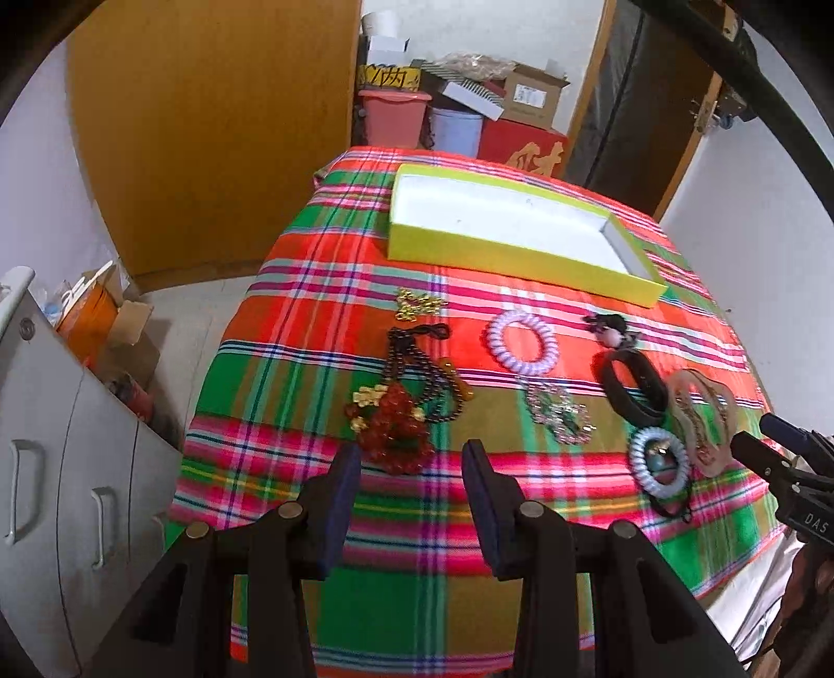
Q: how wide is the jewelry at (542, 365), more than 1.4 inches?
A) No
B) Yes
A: B
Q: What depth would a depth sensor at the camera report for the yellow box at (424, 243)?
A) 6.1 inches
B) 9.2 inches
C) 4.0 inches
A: B
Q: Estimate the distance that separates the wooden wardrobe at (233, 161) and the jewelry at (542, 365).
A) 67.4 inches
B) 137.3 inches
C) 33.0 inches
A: C
